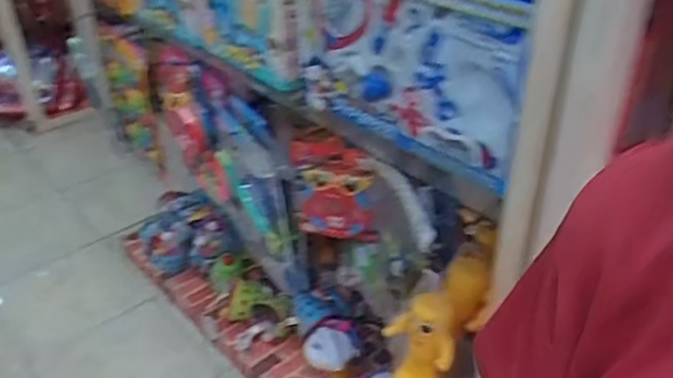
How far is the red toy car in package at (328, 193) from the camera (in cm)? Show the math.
Edge pixels: (332, 134), (332, 238)
Actual span: about 20.1 cm
Apparent span = 238 - 134 = 104 px
Focal length: about 650 px
Distance from the camera = focal length * actual span / apparent span = 650 * 20.1 / 104 = 125.6 cm
